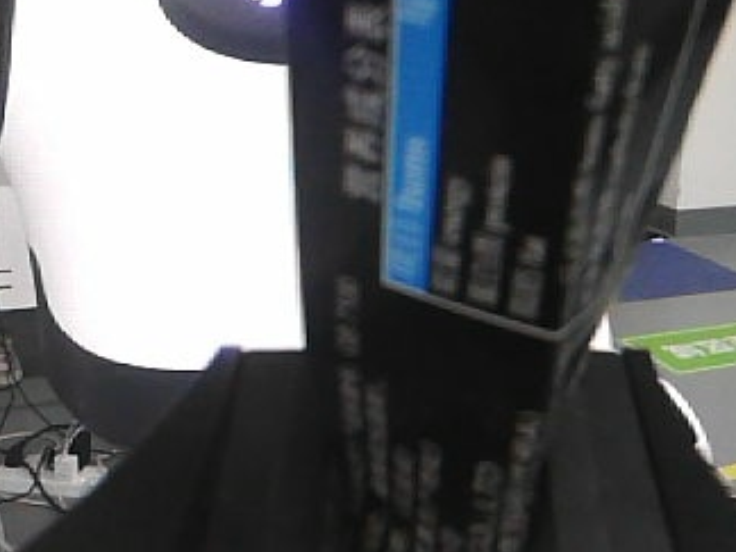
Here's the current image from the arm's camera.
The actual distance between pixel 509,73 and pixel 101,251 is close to 631 mm.
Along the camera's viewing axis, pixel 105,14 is 641 mm out.
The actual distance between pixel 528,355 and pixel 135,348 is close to 624 mm.
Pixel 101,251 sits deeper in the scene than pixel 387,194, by 602 mm.
